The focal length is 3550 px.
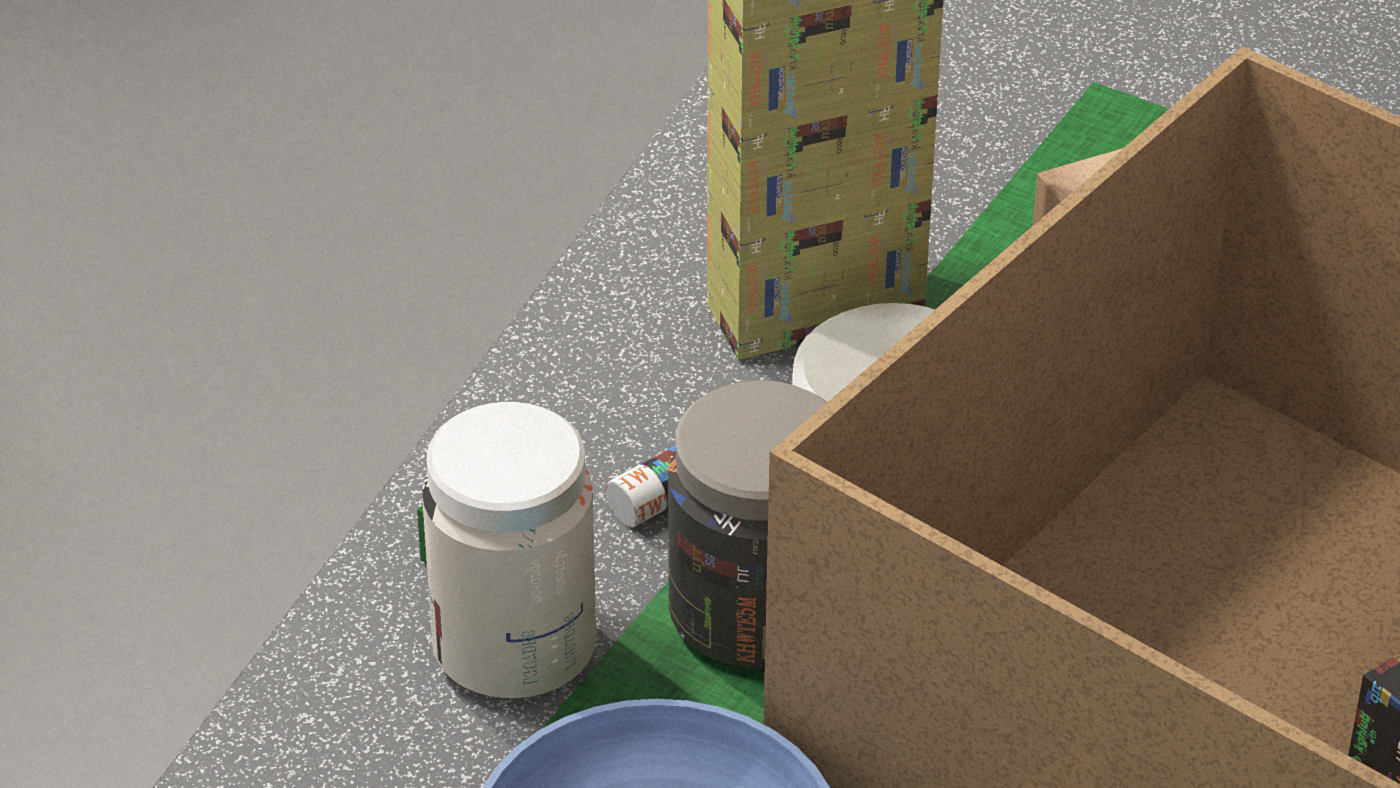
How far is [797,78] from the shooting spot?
142.1 centimetres

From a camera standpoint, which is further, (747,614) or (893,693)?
(747,614)

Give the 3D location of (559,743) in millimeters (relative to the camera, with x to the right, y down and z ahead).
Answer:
(-52, 128, 1304)

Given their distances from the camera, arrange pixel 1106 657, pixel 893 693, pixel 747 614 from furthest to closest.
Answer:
pixel 747 614
pixel 893 693
pixel 1106 657

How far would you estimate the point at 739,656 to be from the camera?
1.368 metres

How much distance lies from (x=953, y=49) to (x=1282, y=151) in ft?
0.997

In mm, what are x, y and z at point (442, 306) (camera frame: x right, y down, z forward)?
(-181, -61, 2494)

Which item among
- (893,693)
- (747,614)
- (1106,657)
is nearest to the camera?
(1106,657)

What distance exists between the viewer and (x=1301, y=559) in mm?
1421

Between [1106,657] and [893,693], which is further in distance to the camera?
[893,693]

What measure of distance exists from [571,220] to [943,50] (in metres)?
0.911

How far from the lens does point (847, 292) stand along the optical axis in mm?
1508

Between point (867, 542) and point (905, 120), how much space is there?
0.960 feet

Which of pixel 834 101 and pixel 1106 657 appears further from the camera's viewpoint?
pixel 834 101

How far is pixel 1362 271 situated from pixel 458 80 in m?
1.365

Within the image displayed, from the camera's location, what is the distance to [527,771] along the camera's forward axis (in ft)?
4.257

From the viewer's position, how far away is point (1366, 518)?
1438 mm

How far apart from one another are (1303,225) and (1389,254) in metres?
0.039

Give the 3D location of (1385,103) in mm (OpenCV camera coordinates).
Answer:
(318, -135, 1649)

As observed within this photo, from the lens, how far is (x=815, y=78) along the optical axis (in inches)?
56.06

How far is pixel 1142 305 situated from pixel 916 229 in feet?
0.406

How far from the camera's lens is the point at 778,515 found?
123.9cm

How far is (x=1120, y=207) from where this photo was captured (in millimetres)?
1355
